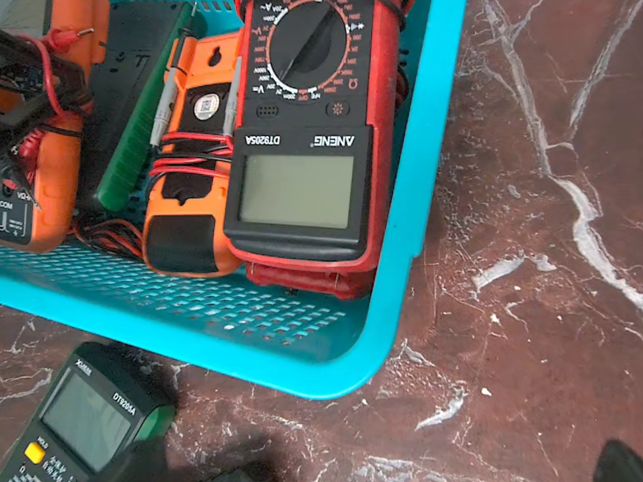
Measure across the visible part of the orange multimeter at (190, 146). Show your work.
Physical size ≈ 16.8 cm
Opposite edges: (189, 37), (192, 276)
Apparent size = √((192 - 189)² + (276 - 37)²) = 239 px
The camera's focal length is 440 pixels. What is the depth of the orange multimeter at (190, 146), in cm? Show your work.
Depth = focal length · physical size / apparent size = 440 · 16.8 / 239 = 30.9 cm
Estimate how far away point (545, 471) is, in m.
0.25
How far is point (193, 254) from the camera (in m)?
0.28
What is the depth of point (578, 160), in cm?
28.2
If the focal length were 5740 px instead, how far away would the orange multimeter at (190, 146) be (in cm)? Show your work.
Depth = focal length · physical size / apparent size = 5740 · 16.8 / 239 = 403.5 cm
